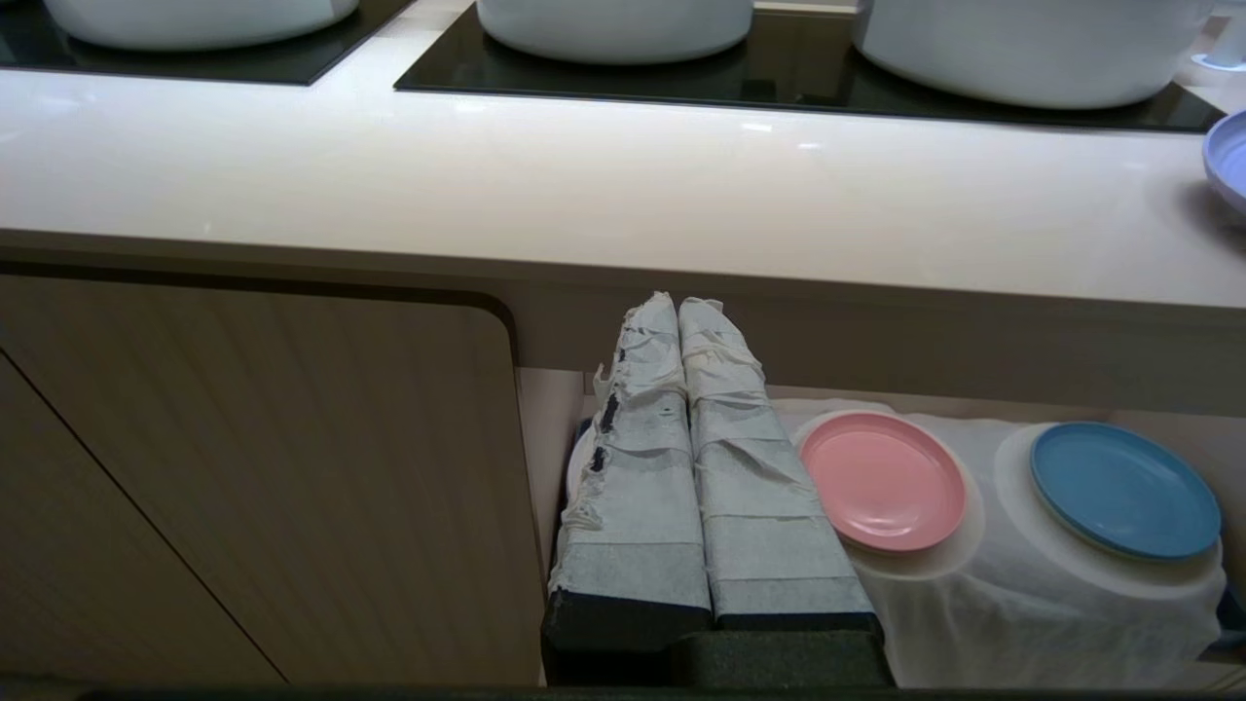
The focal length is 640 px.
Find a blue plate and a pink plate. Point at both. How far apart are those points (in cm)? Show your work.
Blue plate: at (1126, 493), depth ≈ 79.7 cm
Pink plate: at (884, 470), depth ≈ 81.5 cm
Gap across the image ≈ 30.0 cm
Depth gap = 81.5 − 79.7 = 1.8 cm
Distance = √(gap across the image² + depth gap²) = √(30.0² + 1.8²) = 30.1 cm
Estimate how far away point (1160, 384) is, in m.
0.455
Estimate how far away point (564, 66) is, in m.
0.686
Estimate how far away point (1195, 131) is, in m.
0.599
